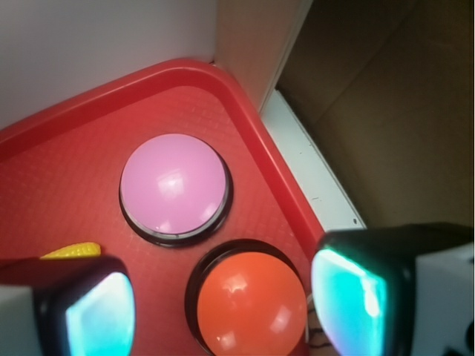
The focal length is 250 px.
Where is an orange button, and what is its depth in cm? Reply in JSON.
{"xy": [250, 304], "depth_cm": 14.7}
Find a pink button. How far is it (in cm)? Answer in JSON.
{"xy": [173, 185], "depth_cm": 16.1}
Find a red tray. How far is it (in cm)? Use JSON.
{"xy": [67, 119], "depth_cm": 19.7}
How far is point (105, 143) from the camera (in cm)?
20.2
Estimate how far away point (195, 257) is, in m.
0.184
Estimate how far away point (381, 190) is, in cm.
20.8
